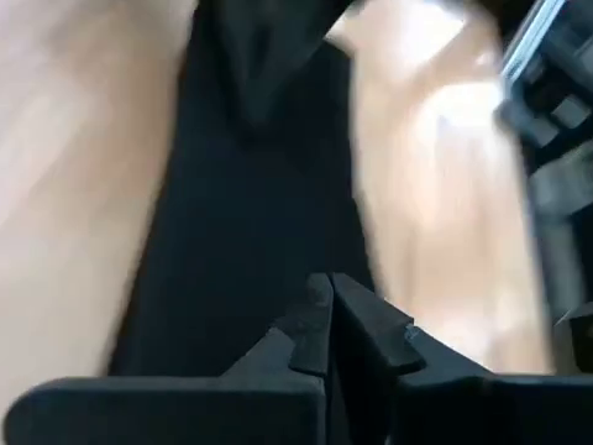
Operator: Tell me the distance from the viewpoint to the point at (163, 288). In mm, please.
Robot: approx. 149 mm
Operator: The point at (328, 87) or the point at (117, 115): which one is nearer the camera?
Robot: the point at (117, 115)
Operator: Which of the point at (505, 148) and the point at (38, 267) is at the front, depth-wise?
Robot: the point at (38, 267)
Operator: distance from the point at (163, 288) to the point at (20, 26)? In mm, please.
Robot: approx. 132 mm
